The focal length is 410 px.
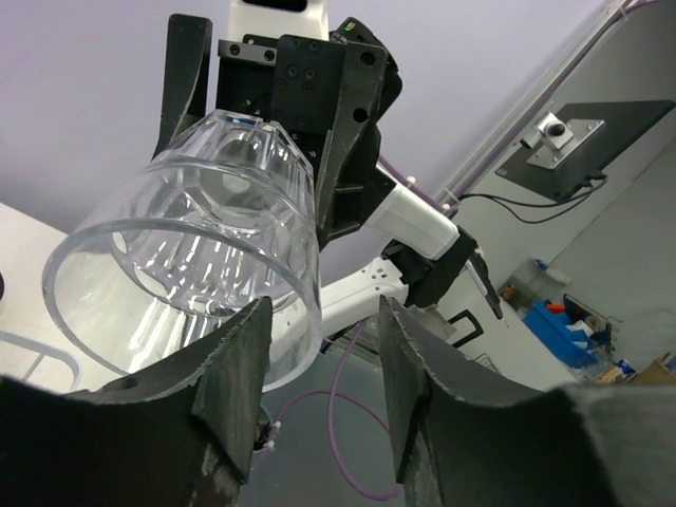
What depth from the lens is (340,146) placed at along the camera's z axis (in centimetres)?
20.8

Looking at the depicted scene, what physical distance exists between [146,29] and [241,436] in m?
0.649

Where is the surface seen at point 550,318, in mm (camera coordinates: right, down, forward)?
(1307, 391, 2595)

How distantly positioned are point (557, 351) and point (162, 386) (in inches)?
111.44

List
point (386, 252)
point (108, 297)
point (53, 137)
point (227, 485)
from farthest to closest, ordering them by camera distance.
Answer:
point (53, 137) → point (386, 252) → point (108, 297) → point (227, 485)

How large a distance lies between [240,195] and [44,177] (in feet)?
2.250

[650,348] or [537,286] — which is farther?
[537,286]

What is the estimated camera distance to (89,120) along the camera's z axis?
24.19 inches

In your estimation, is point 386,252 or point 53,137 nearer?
point 386,252

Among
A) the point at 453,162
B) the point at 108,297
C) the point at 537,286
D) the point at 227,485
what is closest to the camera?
the point at 227,485

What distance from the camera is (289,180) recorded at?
151 mm

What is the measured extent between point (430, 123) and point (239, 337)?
2.311 feet

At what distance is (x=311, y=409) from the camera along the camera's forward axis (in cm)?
70.6

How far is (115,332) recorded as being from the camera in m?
0.133

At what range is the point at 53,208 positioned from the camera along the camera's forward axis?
0.662 meters

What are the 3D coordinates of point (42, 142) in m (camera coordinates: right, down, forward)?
(-0.455, -0.173, 0.613)

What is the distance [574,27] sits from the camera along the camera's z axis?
0.710m

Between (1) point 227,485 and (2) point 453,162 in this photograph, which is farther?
(2) point 453,162

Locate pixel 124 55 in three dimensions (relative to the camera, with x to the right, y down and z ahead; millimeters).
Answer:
(-317, -289, 585)

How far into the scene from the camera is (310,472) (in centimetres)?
58.7

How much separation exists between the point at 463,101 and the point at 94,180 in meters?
0.636

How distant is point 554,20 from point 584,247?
8.734 ft

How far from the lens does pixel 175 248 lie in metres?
0.141
